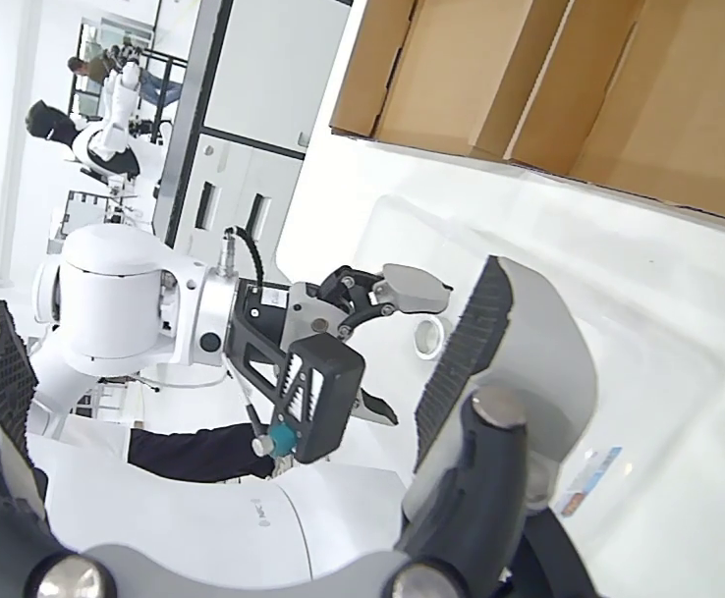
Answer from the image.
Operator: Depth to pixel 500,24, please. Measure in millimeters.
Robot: 526 millimetres
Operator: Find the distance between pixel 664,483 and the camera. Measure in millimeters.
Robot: 347 millimetres
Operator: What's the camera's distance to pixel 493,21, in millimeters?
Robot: 534 millimetres
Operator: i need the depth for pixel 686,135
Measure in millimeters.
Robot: 362 millimetres
